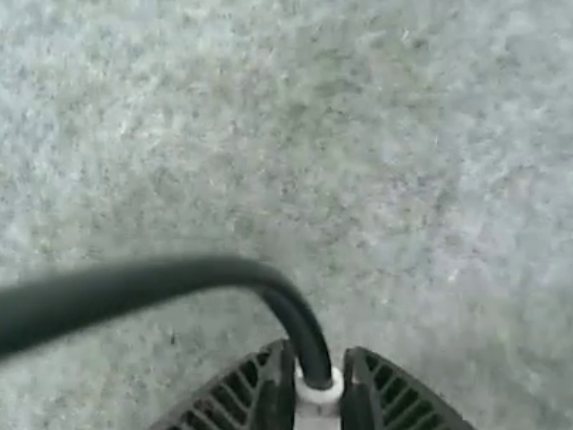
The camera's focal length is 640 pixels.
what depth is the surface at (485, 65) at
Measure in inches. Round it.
8

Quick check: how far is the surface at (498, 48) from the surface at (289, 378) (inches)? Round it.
6

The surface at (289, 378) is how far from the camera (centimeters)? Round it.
12

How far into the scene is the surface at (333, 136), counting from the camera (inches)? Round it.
8

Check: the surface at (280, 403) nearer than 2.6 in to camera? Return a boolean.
False

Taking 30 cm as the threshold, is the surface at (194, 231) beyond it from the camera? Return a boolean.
False

